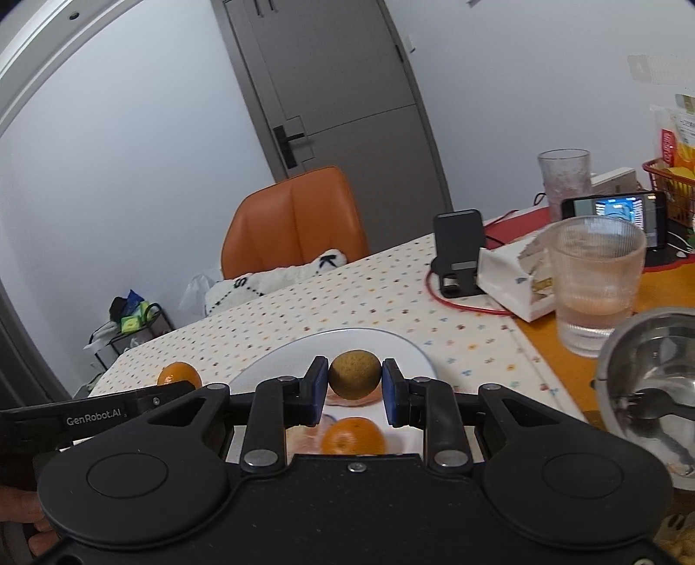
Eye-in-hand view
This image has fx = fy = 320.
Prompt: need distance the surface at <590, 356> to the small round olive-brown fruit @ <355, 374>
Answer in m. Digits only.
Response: 0.218

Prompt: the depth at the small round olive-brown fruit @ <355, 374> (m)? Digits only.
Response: 0.128

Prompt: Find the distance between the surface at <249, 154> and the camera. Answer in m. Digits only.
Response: 1.555

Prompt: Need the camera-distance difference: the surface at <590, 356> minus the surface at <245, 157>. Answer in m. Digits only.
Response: -1.339

